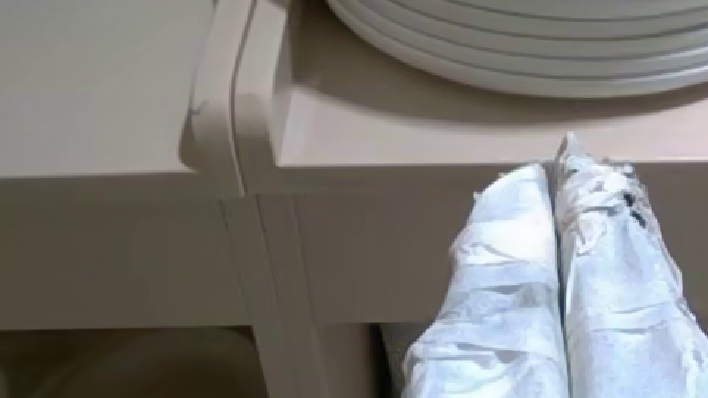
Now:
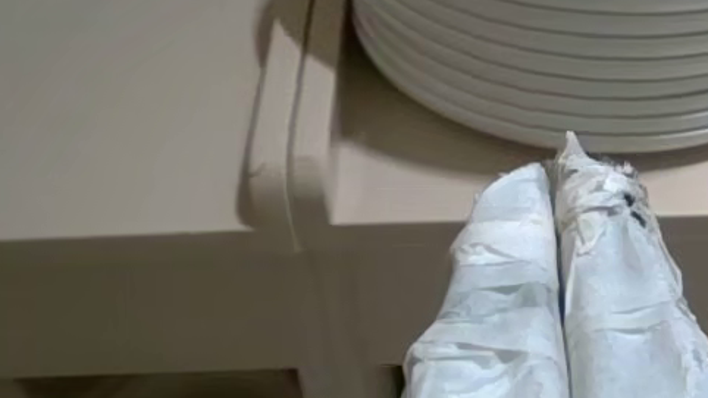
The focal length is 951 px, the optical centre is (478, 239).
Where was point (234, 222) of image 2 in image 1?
[175, 164]
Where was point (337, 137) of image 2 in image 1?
[286, 79]
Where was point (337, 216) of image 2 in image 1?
[283, 158]
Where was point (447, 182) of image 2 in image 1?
[399, 126]
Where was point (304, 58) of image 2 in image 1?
out of view
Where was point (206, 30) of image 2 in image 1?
out of view
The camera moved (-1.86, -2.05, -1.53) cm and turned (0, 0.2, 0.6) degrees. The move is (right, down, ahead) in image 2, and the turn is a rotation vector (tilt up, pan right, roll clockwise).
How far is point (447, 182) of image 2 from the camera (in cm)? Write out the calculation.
Same point in image 1: (399, 126)
Lens distortion: small
With the camera's turn undone = (399, 126) rotated by (0, -0.2, -0.6) degrees = (394, 127)
Shift in y = 127 - 182 = -55 px
Pixels from centre = 127 - 239 = -112 px
Depth = (focal length × move down - pixels from centre × move ahead) / shift = (951 × (-2.05) - (-112) × (-1.53)) / (-55) = (-1949.55 - 171.36) / (-55) = -2120.91 / (-55) = 38.6 cm
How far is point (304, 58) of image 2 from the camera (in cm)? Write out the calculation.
Same point in image 1: out of view, so can't triangulate
Depth ≈ 41.5 cm
